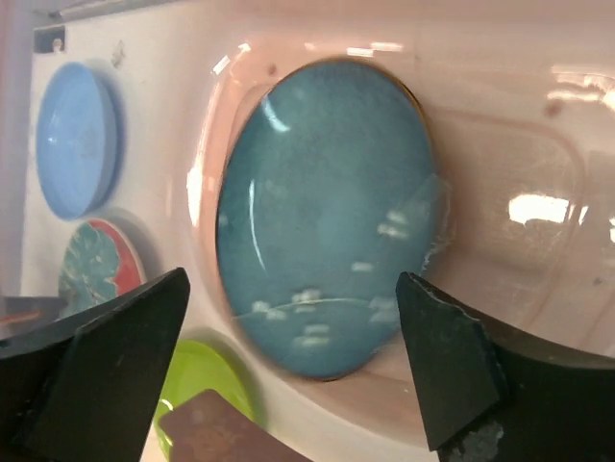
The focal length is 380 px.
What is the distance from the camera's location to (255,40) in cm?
32.2

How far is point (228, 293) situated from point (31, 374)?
272 mm

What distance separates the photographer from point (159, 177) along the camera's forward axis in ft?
1.340

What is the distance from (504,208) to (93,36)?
1.756ft

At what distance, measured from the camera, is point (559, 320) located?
0.202 m

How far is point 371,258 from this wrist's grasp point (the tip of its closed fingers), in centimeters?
11.0

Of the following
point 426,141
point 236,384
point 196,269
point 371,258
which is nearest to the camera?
point 426,141

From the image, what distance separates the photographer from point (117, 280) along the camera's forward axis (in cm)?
44.6

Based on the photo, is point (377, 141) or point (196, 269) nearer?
point (377, 141)

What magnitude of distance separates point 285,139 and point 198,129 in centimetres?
13.1

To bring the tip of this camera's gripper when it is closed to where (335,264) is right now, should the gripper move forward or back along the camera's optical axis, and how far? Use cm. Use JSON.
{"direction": "forward", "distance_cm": 11.7}

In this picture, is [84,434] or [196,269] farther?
[196,269]

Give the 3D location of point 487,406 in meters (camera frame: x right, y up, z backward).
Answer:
(0.037, -0.035, -0.076)

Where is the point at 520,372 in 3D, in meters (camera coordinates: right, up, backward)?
(0.037, -0.024, -0.065)

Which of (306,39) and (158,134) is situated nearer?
(306,39)

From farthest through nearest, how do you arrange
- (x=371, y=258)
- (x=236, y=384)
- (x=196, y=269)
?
(x=196, y=269) > (x=236, y=384) > (x=371, y=258)

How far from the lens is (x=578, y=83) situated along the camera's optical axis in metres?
0.194

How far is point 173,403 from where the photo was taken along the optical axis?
0.392m

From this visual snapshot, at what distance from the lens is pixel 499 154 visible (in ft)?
0.710

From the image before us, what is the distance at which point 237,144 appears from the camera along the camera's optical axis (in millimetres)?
310

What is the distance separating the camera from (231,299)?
0.324 meters

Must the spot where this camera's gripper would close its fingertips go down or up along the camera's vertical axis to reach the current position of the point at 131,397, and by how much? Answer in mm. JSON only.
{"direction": "down", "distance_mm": 27}

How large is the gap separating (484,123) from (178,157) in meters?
0.291

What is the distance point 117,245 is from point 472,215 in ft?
1.247

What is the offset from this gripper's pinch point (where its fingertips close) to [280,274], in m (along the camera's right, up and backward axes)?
(-0.015, -0.013, -0.146)

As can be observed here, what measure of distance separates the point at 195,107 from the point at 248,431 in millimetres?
293

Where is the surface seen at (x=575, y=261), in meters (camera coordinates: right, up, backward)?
(0.141, -0.013, -0.197)
